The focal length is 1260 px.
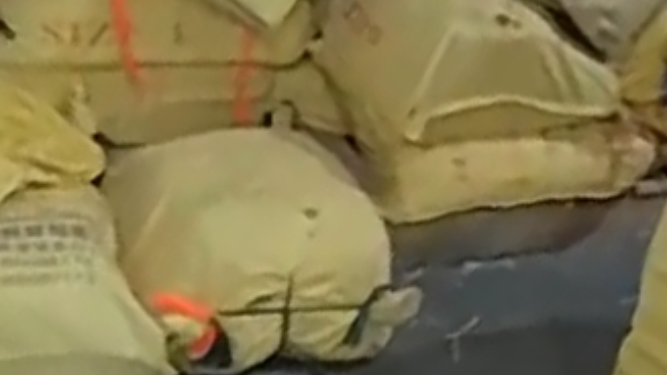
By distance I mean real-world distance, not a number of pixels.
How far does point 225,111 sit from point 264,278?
677 millimetres

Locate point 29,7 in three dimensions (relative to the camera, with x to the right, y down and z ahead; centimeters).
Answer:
(-53.8, -31.9, 231.2)

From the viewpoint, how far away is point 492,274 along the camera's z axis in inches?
94.99

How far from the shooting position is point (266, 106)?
2546 millimetres

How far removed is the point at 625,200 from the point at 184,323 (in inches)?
35.35

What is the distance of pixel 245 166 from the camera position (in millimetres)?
2070

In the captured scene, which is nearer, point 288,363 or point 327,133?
point 288,363

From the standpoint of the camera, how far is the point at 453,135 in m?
2.213

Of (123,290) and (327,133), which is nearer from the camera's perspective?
(123,290)

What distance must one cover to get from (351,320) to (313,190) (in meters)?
0.221

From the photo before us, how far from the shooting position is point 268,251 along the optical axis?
194.3 centimetres

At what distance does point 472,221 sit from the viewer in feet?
7.718

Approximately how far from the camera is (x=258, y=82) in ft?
8.289

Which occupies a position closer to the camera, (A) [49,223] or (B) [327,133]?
(A) [49,223]

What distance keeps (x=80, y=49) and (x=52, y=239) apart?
1.560 ft

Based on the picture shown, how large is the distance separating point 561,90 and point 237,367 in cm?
76.4

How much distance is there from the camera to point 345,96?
2.432 m

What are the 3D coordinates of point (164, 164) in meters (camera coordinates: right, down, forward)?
(-0.271, -0.037, 2.059)

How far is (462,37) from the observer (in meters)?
2.075

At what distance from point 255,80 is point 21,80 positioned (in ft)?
1.462

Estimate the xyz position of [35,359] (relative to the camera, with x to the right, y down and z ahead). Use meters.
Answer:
(-0.438, 0.255, 1.884)
